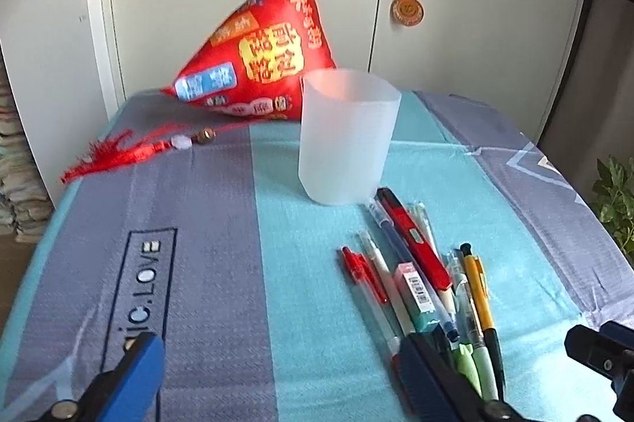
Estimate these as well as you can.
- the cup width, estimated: 68 millimetres
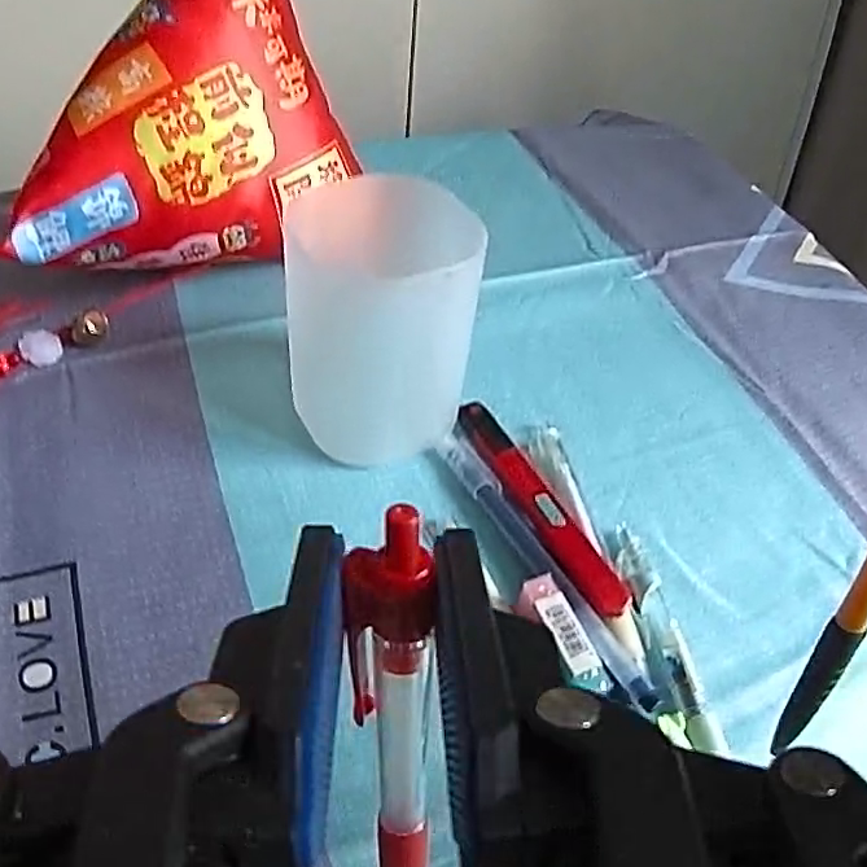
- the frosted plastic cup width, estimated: 68 millimetres
